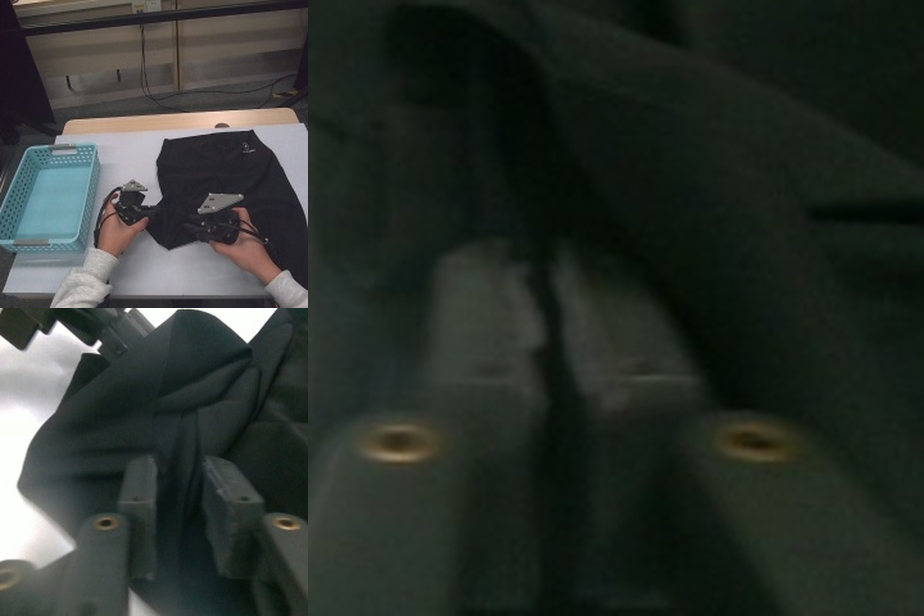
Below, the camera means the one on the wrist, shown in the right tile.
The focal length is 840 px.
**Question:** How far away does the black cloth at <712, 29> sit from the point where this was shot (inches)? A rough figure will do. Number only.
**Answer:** 6

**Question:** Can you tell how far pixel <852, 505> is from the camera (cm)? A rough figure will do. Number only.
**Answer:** 7

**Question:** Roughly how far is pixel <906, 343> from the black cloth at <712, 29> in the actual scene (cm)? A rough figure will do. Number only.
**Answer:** 6

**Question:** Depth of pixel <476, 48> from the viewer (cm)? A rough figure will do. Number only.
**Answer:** 12

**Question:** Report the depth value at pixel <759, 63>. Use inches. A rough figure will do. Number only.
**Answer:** 6

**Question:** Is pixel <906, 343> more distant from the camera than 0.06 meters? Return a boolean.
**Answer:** True

